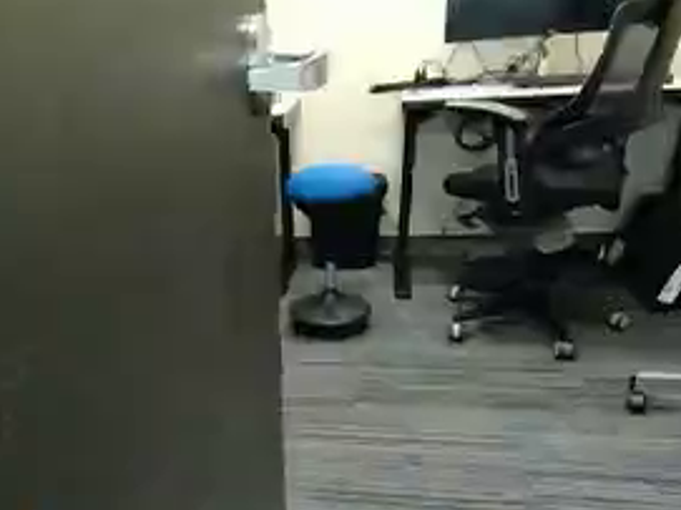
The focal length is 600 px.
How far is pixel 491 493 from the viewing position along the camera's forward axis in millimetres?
1465

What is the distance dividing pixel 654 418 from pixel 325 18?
209.7cm

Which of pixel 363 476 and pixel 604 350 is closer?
pixel 363 476

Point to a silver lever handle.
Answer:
[285, 71]

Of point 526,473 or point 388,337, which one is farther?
point 388,337

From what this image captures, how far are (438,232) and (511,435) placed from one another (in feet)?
5.24

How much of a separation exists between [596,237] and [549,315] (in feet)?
3.09

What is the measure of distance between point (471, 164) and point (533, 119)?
3.445ft

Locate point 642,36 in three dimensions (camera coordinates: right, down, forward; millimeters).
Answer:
(808, -571, 1976)

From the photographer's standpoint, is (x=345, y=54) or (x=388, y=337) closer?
(x=388, y=337)

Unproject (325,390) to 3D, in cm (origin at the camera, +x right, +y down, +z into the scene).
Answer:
(-4.8, 43.9, 193.5)

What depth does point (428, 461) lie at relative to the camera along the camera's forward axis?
158.6 cm

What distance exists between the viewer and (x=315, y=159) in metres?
3.12

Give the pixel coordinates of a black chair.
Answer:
[584,149]

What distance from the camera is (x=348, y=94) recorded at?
9.907 feet

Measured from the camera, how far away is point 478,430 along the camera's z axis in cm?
173.1

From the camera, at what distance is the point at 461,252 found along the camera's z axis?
10.483 ft

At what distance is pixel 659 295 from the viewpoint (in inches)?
99.05

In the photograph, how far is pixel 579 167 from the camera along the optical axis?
2144mm
